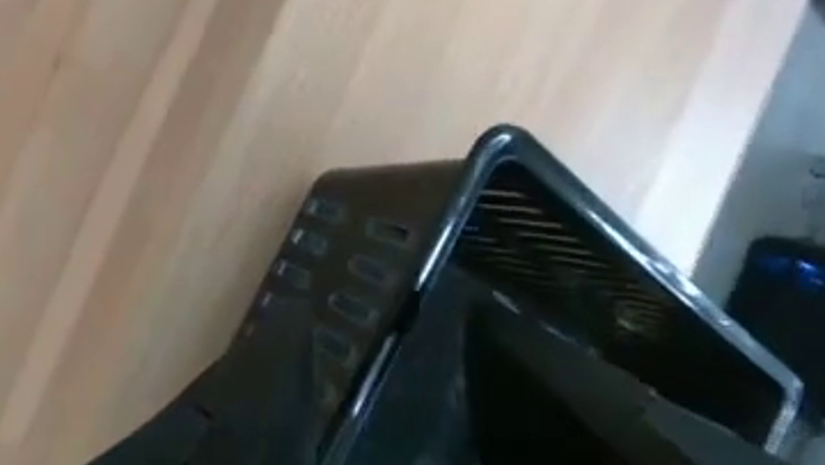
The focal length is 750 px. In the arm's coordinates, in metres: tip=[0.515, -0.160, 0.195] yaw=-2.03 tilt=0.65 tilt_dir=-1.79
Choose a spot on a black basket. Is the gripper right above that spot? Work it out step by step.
Black basket: at (418, 237)
Going straight down, the gripper lands at: (197, 273)
Offset right in the image ≈ 0.016 m
Offset up in the image ≈ 0.013 m
Image right, in the arm's axes = (cos(yaw), sin(yaw)) = (cos(-2.03), sin(-2.03)) = (-0.443, -0.896)
Image up, in the arm's axes = (-sin(yaw), cos(yaw)) = (0.896, -0.443)
Move = offset right × image right + offset up × image up = 0.016 × (-0.443, -0.896) + 0.013 × (0.896, -0.443) = (0.005, -0.020) m
New position = tip + move = (0.515, -0.160) + (0.005, -0.020) = (0.520, -0.180) m
Distance to move = √(0.005² + (-0.020)²) = 0.021 m
Lined up (within 0.02 m)? 0.021 ≥ 0.02, so no
